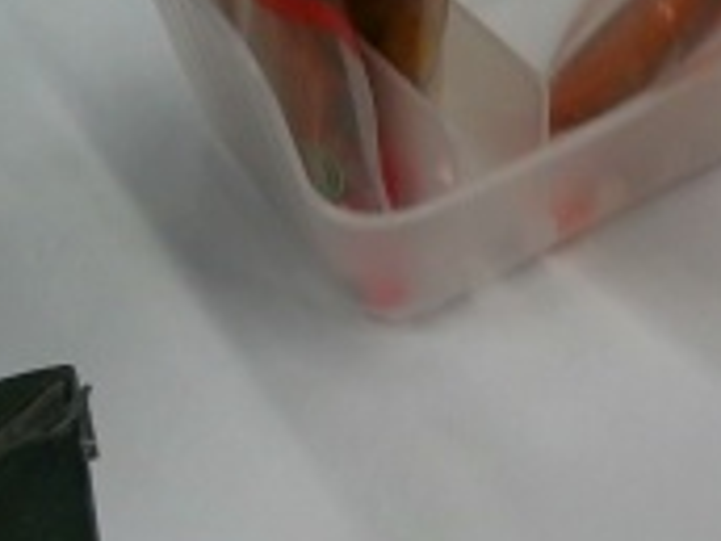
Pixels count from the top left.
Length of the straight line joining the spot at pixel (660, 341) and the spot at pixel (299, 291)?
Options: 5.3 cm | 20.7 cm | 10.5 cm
10.5 cm
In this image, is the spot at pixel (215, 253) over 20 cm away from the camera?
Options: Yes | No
Yes
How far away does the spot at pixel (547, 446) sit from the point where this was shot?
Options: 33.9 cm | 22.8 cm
22.8 cm
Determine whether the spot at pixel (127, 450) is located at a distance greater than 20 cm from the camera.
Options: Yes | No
Yes
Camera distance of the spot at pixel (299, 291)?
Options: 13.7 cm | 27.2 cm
27.2 cm
